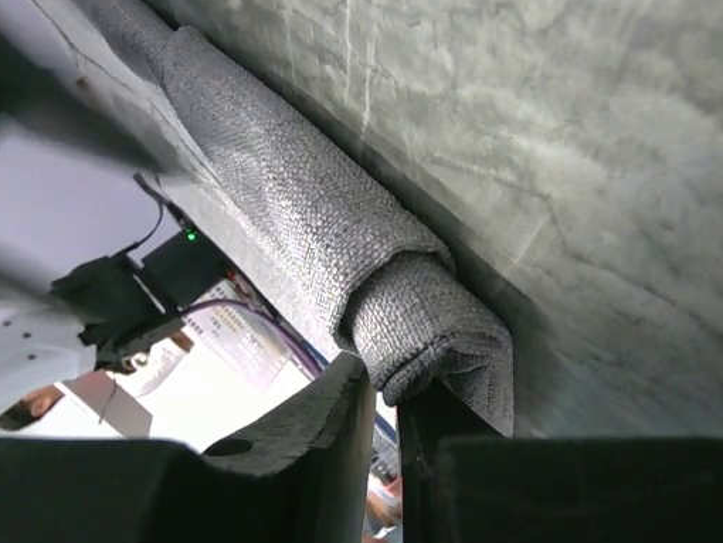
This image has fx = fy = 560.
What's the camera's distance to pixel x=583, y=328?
Around 7.6 centimetres.
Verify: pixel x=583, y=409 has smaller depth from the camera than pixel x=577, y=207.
No.
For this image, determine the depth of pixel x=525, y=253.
Around 7.6 centimetres.
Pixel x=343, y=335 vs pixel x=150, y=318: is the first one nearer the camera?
Yes.
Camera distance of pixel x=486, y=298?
Around 9.9 centimetres.
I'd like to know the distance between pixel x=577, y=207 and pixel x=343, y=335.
Around 6.1 centimetres.
